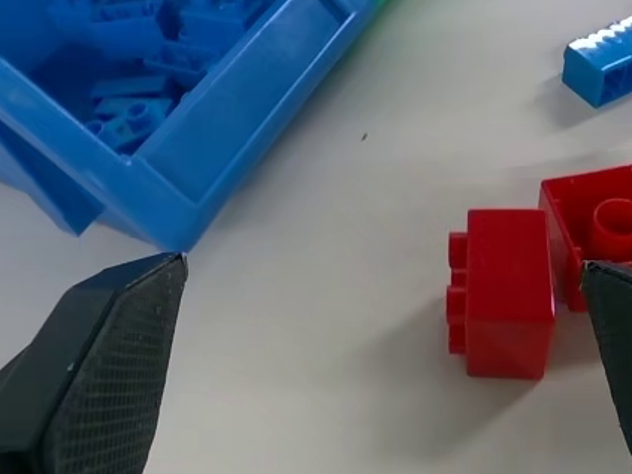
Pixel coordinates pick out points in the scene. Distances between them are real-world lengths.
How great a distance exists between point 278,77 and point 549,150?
9.4 centimetres

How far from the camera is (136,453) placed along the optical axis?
0.080m

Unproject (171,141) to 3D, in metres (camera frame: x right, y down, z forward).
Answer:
(-0.043, -0.028, 0.177)

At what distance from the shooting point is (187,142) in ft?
0.588

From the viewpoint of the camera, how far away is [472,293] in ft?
0.448

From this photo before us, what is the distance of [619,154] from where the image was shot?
0.185 meters

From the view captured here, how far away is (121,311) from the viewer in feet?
0.248

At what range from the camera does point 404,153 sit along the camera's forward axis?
0.687ft

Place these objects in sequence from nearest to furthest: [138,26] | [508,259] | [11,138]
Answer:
[508,259]
[11,138]
[138,26]

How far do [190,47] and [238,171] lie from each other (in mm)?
92

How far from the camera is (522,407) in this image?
0.142m

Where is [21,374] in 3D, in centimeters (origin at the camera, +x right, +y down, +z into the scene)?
(-3.2, 1.5, 6.5)

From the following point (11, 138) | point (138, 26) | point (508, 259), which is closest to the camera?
point (508, 259)

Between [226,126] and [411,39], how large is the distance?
0.106 metres

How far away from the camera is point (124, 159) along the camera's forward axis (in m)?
0.173

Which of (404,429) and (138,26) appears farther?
(138,26)

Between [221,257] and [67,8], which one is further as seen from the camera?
[67,8]

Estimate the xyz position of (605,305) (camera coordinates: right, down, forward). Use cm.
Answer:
(4.8, 1.1, 9.4)

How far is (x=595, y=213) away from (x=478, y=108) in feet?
0.259

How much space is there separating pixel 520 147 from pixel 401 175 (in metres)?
0.042

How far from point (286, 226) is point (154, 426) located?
117mm

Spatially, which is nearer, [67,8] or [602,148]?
[602,148]

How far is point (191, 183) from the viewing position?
17.9cm
